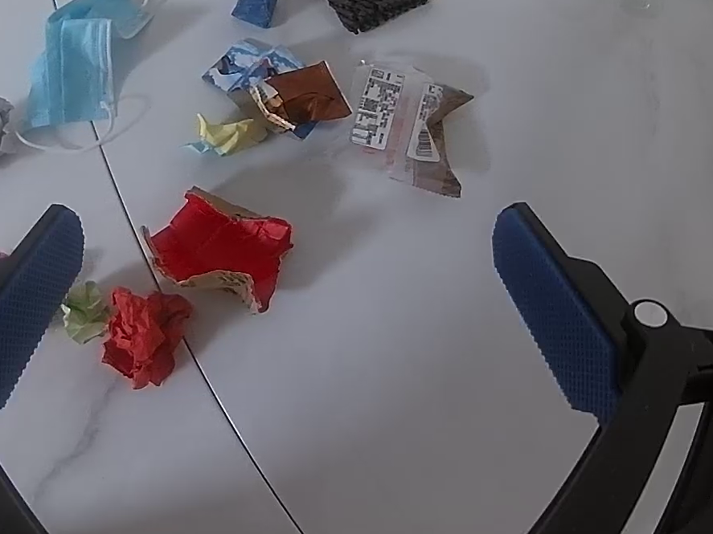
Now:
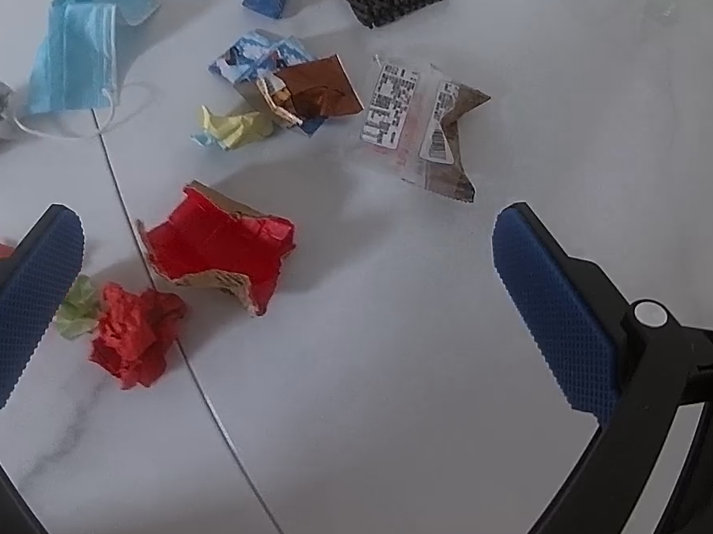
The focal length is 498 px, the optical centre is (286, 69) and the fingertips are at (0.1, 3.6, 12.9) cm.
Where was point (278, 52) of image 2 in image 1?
[268, 61]
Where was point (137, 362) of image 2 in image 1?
[147, 362]
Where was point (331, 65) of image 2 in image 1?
[320, 71]
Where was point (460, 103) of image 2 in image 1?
[444, 104]
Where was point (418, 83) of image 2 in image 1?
[403, 86]
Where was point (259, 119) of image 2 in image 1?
[253, 125]
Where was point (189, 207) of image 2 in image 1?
[189, 212]
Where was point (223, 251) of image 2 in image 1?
[225, 253]
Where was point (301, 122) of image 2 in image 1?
[294, 127]
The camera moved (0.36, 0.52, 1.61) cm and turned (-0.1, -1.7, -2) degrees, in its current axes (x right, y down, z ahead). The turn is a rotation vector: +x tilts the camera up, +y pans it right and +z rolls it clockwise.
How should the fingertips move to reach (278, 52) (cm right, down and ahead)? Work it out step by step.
In image 1: (268, 61)
Lens distortion: small
Without the rotation = (268, 61) rotated by (0.1, 1.7, 2) degrees = (283, 60)
Disparity in y = 60 - 52 = 8 px, too small to triangulate
Estimated depth ≈ 36.1 cm
Right of the camera = (x - centre x) · depth / focal length = (278 - 286) · 36.1 / 498 = -0.6 cm
Down from the camera = (y - centre y) · depth / focal length = (52 - 69) · 36.1 / 498 = -1.2 cm
Offset = (right, down, depth) - fingertips = (-0.6, -1.2, 36.1) - (0.1, 3.6, 12.9) = (-0.7, -4.8, 23.2) cm
Between the fingers? no
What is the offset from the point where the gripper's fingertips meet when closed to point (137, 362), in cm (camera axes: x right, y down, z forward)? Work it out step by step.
In image 1: (147, 362)
Lens distortion: significant, but it mostly cancels in the depth
Without the rotation = (147, 362) rotated by (0.1, 1.7, 2) degrees = (153, 354)
Disparity in x = 153 - 137 = 16 px
Pixels from centre = 153 - 286 = -133 px
Depth = (focal length · move right - pixels from centre · move ahead) / disparity = (498 · 0.36 - (-133) · 1.61) / 16 = (179.28 - (-214.13)) / 16 = 393.41 / 16 = 24.6 cm
Right of the camera ≈ -8.8 cm
Down from the camera ≈ 17.3 cm
Offset = (right, down, depth) - fingertips = (-8.8, 17.3, 24.6) - (0.1, 3.6, 12.9) = (-8.9, 13.7, 11.7) cm
Between the fingers? no
